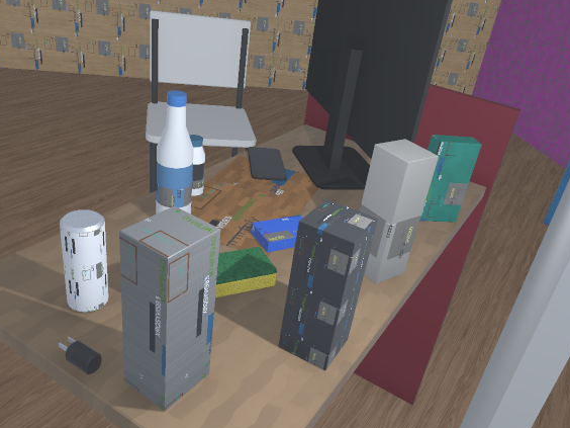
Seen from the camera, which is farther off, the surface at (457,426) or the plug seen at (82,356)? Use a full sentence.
Seen from the camera, of the surface at (457,426) and the plug seen at (82,356) the further one is the surface at (457,426).
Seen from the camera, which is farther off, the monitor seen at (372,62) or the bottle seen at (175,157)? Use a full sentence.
Seen from the camera, of the monitor seen at (372,62) and the bottle seen at (175,157) the further one is the monitor.
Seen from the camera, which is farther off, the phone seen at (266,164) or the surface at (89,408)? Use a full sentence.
Seen from the camera, of the phone seen at (266,164) and the surface at (89,408) the further one is the surface at (89,408).
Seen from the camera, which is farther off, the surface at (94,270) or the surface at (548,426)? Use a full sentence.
Seen from the camera, of the surface at (94,270) and the surface at (548,426) the further one is the surface at (548,426).
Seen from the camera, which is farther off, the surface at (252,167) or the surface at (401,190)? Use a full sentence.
Seen from the camera, of the surface at (252,167) and the surface at (401,190) the further one is the surface at (252,167).
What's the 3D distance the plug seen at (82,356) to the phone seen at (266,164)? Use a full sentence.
The Euclidean distance from the plug seen at (82,356) to the phone seen at (266,164) measures 0.663 m.
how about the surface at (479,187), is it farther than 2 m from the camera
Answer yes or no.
No
